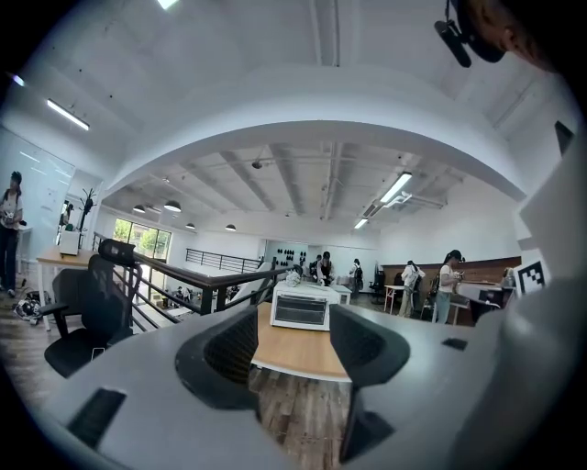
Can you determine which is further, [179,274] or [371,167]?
[371,167]

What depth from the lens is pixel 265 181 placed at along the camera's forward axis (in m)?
4.682

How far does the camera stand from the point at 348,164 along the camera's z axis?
2961mm

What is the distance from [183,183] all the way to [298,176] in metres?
4.898

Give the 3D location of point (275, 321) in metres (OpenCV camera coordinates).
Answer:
(-0.111, 0.554, 0.817)

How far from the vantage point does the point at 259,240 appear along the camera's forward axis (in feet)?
20.506

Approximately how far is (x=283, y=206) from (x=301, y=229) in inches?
52.04

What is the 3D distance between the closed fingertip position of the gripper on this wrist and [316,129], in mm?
1186

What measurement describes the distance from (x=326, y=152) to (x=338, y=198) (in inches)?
90.77

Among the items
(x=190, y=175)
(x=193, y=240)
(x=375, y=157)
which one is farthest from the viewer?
(x=193, y=240)

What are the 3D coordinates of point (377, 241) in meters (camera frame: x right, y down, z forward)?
(3.722, 0.222, 5.532)

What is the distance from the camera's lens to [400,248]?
4287mm

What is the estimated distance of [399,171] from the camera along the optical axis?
2.495 meters

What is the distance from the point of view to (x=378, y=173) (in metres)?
2.974

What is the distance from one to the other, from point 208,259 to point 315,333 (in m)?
7.096

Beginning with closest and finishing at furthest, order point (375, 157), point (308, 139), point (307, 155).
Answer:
point (308, 139) < point (375, 157) < point (307, 155)

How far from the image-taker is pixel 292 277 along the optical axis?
0.931m

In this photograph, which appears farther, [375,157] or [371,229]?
[371,229]

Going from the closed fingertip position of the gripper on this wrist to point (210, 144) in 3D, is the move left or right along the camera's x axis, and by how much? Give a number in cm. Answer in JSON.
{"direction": "left", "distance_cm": 80.1}

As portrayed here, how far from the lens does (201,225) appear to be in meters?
6.683

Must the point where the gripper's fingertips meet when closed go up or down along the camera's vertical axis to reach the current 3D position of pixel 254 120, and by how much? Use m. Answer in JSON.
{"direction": "up", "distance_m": 1.006}

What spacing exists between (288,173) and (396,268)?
509.2 cm

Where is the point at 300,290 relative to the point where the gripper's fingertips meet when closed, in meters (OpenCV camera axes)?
(0.042, 0.299, 0.763)

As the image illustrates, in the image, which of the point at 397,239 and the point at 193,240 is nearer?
the point at 397,239

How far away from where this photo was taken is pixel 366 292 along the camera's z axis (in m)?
5.323

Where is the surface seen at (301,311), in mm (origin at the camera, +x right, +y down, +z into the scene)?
(56, 489, 838)

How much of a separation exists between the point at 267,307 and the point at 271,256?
5117 millimetres
